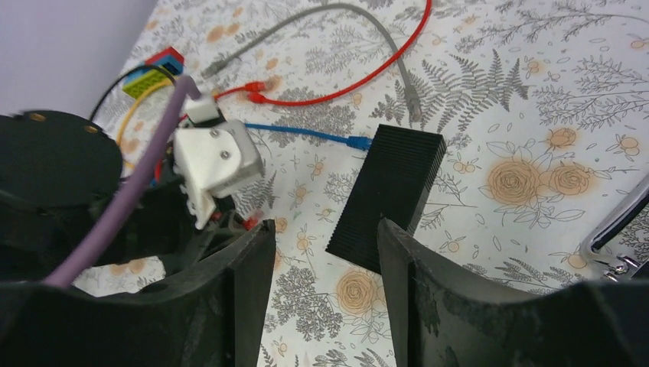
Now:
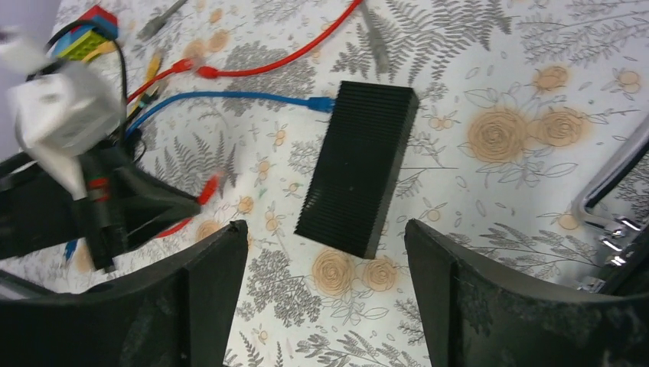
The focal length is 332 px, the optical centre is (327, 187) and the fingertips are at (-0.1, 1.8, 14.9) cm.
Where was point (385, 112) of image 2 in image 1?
[417, 152]
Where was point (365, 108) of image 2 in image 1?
[399, 148]
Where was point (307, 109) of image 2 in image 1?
[346, 146]
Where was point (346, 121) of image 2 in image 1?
[380, 157]
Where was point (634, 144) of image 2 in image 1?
[634, 198]
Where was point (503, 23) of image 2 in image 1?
[522, 90]
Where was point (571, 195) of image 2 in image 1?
[579, 238]
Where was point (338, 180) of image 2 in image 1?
[369, 208]
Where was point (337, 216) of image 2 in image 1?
[366, 239]
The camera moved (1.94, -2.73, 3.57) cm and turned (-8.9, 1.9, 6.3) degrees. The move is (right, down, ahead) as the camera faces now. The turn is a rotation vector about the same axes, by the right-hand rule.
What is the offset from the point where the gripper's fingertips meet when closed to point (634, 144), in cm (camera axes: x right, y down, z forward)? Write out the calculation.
In image 1: (634, 198)
Lens distortion: small
With the camera's turn undone = (634, 198) rotated by (8.9, -1.9, -6.3) degrees = (615, 114)
Parallax in y = 114 − 144 = -30 px
Pixels from centre = 114 − 187 = -73 px
Depth = (focal length × move down − pixels from centre × move ahead) ÷ parallax = (332 × (-2.73) − (-73) × 3.57) ÷ (-30) = (-906.36 − (-260.61)) ÷ (-30) = -645.75 ÷ (-30) = 21.5 cm
Right of the camera ≈ 20.1 cm
Down from the camera ≈ -2.8 cm
Offset = (right, down, depth) − fingertips = (20.1, -2.8, 21.5) − (-0.1, 1.8, 14.9) = (20.2, -4.6, 6.6) cm
Would the fingertips close on that exact spot? no
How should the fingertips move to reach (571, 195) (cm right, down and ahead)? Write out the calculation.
In image 1: (579, 238)
Lens distortion: small
With the camera's turn undone = (579, 238) rotated by (8.9, -1.9, -6.3) degrees = (562, 159)
Parallax in y = 159 − 195 = -36 px
Pixels from centre = 159 − 187 = -28 px
Depth = (focal length × move down − pixels from centre × move ahead) ÷ parallax = (332 × (-2.73) − (-28) × 3.57) ÷ (-36) = (-906.36 − (-99.96)) ÷ (-36) = -806.4 ÷ (-36) = 22.4 cm
Right of the camera ≈ 16.7 cm
Down from the camera ≈ 0.6 cm
Offset = (right, down, depth) − fingertips = (16.7, 0.6, 22.4) − (-0.1, 1.8, 14.9) = (16.8, -1.2, 7.5) cm
Would the fingertips close on that exact spot? no
